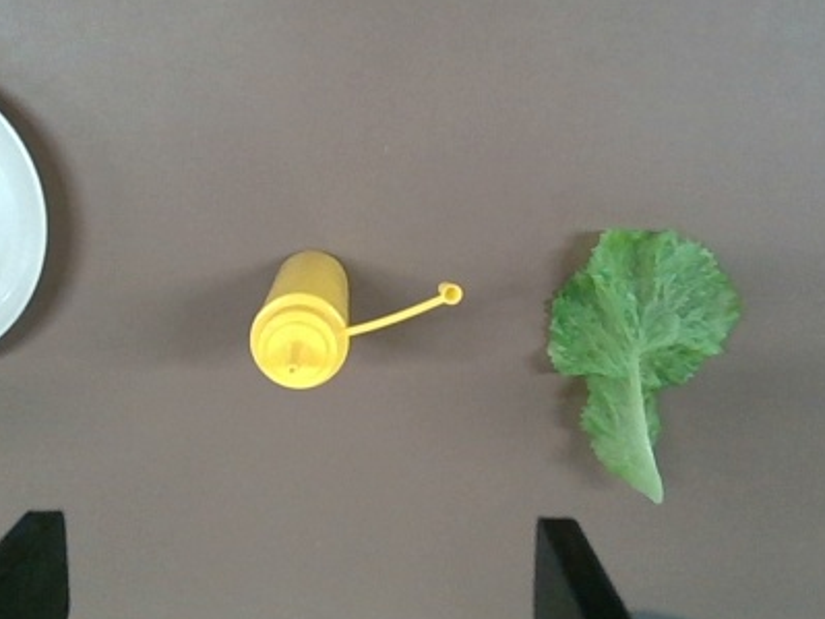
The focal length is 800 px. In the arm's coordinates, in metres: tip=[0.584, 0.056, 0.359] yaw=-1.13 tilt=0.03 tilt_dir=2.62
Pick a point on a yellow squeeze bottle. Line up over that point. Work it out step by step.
Yellow squeeze bottle: at (302, 334)
Going straight down, the gripper lands at: (352, 262)
Error right in the picture ≈ -0.019 m
Error up in the picture ≈ -0.011 m
Picture right, in the arm's axes = (cos(yaw), sin(yaw)) = (cos(-1.13), sin(-1.13)) = (0.427, -0.904)
Picture up, in the arm's axes = (-sin(yaw), cos(yaw)) = (0.904, 0.427)
Move = error right · picture right + error up · picture up = -0.019 · (0.427, -0.904) + (-0.011) · (0.904, 0.427) = (-0.018, 0.012) m
New position = tip + move = (0.584, 0.056) + (-0.018, 0.012) = (0.566, 0.068) m
Length of the move = √((-0.018)² + 0.012²) = 0.022 m
Lined up before moving (within 0.02 m)? 0.022 ≥ 0.02, so no
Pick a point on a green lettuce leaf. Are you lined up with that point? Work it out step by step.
Green lettuce leaf: at (652, 307)
Going straight down, the gripper lands at: (352, 262)
Error right in the picture ≈ 0.189 m
Error up in the picture ≈ -0.028 m
Picture right, in the arm's axes = (cos(yaw), sin(yaw)) = (cos(-1.13), sin(-1.13)) = (0.427, -0.904)
Picture up, in the arm's axes = (-sin(yaw), cos(yaw)) = (0.904, 0.427)
Move = error right · picture right + error up · picture up = 0.189 · (0.427, -0.904) + (-0.028) · (0.904, 0.427) = (0.055, -0.183) m
New position = tip + move = (0.584, 0.056) + (0.055, -0.183) = (0.639, -0.127) m
Length of the move = √(0.055² + (-0.183)²) = 0.191 m
Lined up (within 0.02 m)? 0.191 ≥ 0.02, so no
